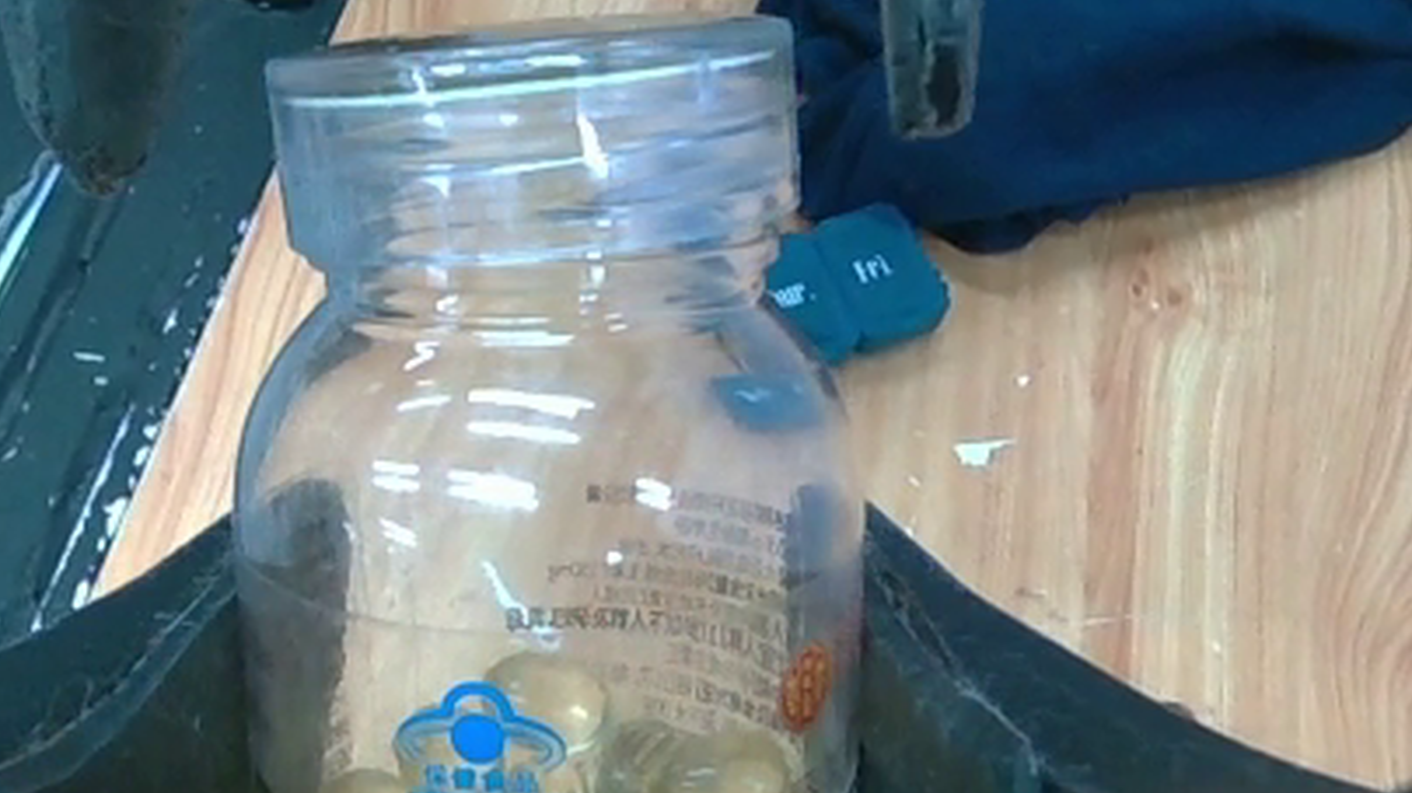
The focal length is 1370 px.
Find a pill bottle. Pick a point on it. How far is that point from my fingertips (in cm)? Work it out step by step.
Where the fingertips would meet: at (566, 517), depth ≈ 14.9 cm
Pill bottle: at (546, 504), depth ≈ 9.1 cm
Forward = object depth - fingertip depth = 9.1 - 14.9 = -5.8 cm
Right of the fingertips ≈ 0.1 cm
Down from the fingertips ≈ -0.8 cm
Straight-line distance = sqrt(forward^2 + right^2 + down^2) = sqrt((-5.8)^2 + 0.1^2 + (-0.8)^2) = 5.9 cm
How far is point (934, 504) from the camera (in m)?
0.379
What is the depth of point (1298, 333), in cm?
40.9
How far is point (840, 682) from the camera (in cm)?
10.2
